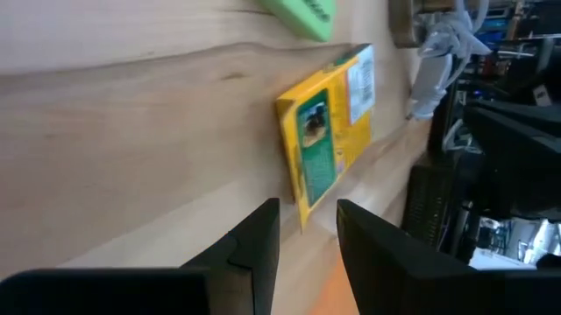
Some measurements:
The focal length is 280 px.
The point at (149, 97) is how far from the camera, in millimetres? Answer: 89 millimetres
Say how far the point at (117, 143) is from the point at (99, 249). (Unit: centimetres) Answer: 3 centimetres
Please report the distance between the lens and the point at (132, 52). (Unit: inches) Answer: 3 inches
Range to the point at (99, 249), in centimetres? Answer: 9 centimetres
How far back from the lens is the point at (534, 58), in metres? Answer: 0.67 metres
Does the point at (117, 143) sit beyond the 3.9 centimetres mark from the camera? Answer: yes
